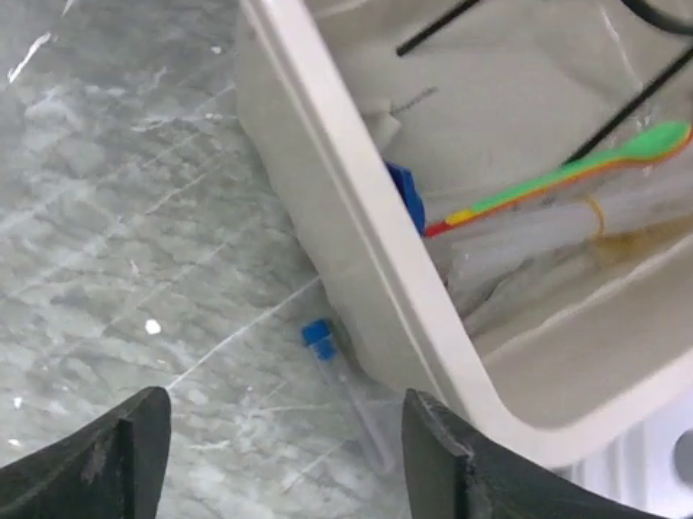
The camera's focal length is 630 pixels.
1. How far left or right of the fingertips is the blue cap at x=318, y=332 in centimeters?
1 cm right
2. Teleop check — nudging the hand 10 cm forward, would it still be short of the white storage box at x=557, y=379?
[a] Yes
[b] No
b
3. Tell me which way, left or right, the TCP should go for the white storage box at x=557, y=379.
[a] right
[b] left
a
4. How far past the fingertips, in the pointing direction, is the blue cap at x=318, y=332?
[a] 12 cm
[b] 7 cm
a
